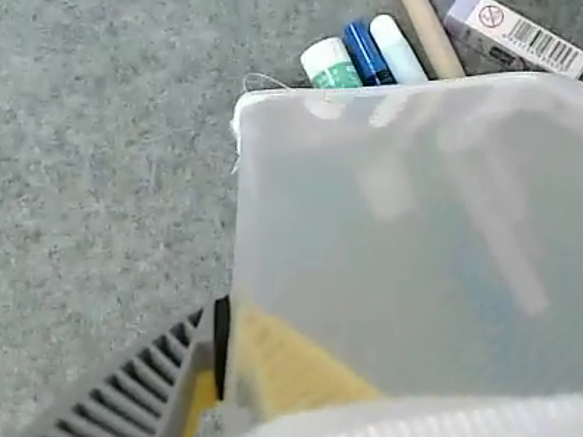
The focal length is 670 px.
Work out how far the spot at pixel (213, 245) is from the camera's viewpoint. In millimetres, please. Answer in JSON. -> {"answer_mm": 284}
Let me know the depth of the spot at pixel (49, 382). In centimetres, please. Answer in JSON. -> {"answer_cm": 27.7}
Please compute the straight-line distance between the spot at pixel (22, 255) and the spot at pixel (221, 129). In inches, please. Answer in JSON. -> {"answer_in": 4.0}
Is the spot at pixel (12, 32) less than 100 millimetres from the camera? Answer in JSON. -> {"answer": false}
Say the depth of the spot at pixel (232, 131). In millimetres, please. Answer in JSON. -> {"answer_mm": 291}
